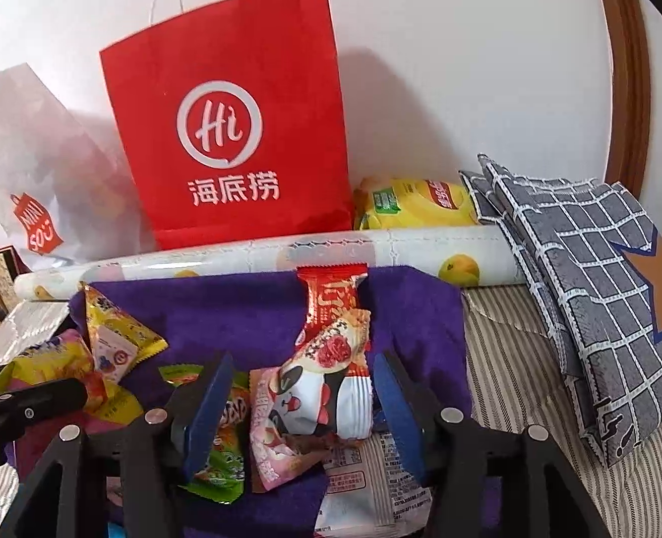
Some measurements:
Please tell me the depth of the red packet at <334, 299> as seen from the camera. Use centimeters. Leave out the unit.
=> 23
Estimate the distance from the camera to the red Haidilao paper bag at <233, 128>. Use centimeters. Leave out the unit.
=> 24
Nearer to camera: the green packet at <223, 461>, or the rolled printed mat at <258, 254>?
=> green packet
In terms of distance from the camera, by what margin does the purple towel at <248, 309> exceed the white panda packet at <334, 395> (centimeters)? Leave out the unit.
=> 14
What's the camera depth reading for the spot at <255, 258> (centimeters)? Leave out the unit.
=> 26
The green packet at <223, 461> to the purple towel at <248, 309>, how far (centimeters)? Leave out the unit.
=> 14
